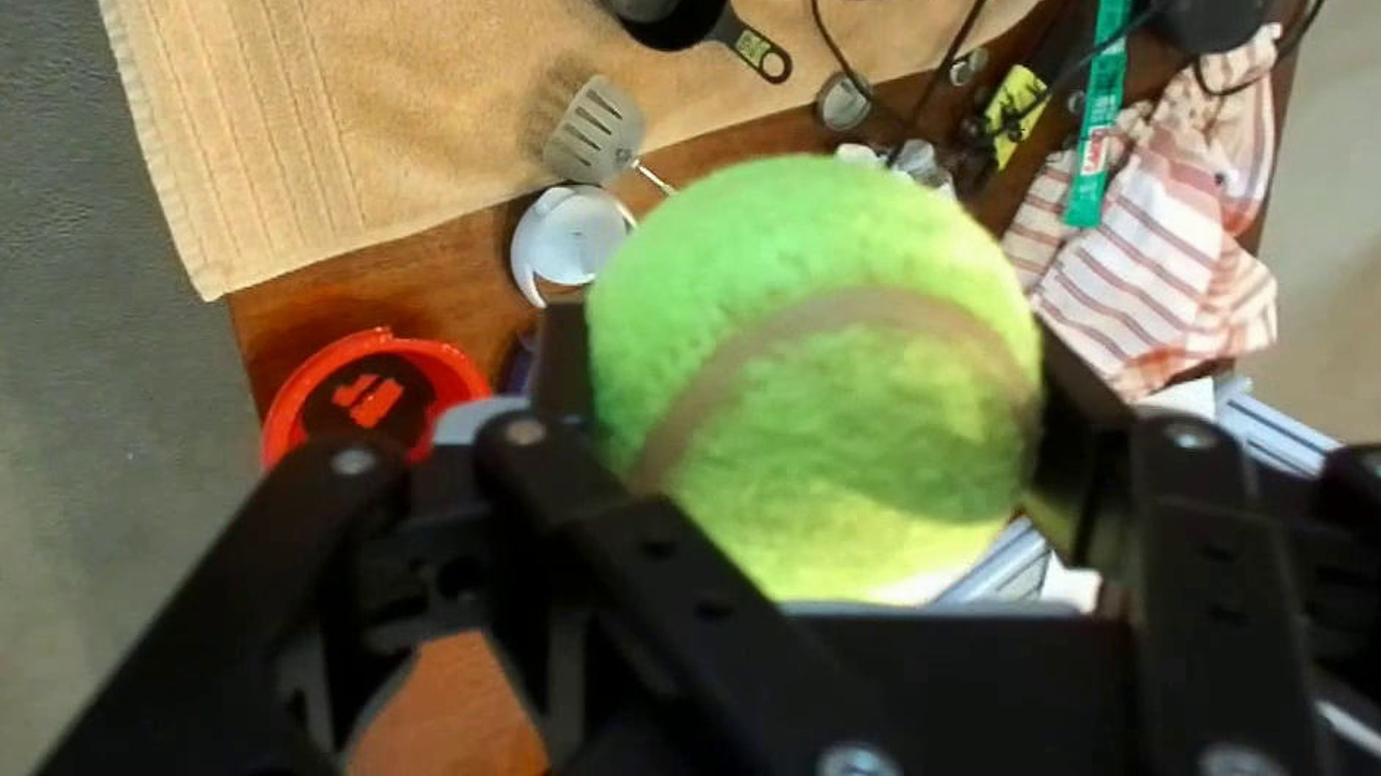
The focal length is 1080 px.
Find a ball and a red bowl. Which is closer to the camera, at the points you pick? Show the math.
Ball: pixel (810, 364), depth ≈ 13.0 cm
Red bowl: pixel (379, 342), depth ≈ 67.1 cm
Compare the depths: 13.0 < 67.1
Answer: ball
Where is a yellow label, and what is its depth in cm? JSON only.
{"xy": [756, 46], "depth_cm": 71.5}
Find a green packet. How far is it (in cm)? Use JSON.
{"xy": [1099, 104], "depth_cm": 91.3}
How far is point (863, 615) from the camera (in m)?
0.10
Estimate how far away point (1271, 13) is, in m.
0.96
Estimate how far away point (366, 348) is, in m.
0.67
